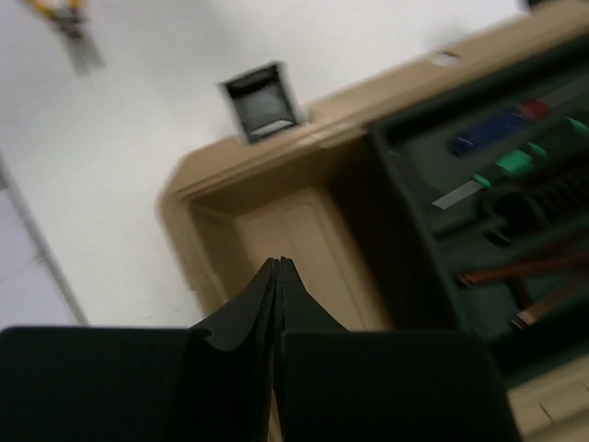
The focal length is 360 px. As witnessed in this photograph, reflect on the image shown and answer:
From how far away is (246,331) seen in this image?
7.6 cm

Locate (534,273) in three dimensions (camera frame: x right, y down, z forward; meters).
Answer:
(0.187, 0.037, 0.279)

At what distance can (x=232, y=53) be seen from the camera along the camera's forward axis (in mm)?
425

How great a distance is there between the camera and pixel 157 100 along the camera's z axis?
0.424m

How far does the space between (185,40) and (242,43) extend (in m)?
0.069

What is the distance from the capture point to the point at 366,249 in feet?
1.336

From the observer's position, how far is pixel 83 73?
0.428 metres

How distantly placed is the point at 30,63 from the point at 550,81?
0.549 meters

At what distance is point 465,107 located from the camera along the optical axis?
272 millimetres

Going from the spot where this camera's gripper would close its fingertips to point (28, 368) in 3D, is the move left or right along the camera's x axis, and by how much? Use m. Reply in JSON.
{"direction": "left", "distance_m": 0.017}

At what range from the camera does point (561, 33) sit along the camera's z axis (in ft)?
0.802

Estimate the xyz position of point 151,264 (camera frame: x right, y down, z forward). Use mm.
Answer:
(-166, 44, 415)

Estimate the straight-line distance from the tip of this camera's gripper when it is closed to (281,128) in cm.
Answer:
14.7

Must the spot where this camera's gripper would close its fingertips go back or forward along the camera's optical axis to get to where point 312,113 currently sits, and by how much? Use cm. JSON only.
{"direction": "forward", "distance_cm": 9.7}

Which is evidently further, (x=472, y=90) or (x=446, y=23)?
(x=446, y=23)

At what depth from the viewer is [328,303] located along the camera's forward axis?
1.329ft

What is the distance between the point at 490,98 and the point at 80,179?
0.432 meters

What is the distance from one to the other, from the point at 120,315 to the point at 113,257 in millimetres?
67

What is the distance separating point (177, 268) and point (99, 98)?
0.224 metres

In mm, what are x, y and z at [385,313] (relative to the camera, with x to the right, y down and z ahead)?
(101, 97, 403)

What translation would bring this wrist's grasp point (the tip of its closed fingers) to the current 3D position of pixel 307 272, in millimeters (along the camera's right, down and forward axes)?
(21, 35, 258)

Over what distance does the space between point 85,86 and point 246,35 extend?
7.96 inches

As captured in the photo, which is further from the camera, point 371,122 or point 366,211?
point 366,211

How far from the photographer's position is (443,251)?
279 mm

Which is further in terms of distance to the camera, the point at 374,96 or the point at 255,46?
the point at 255,46
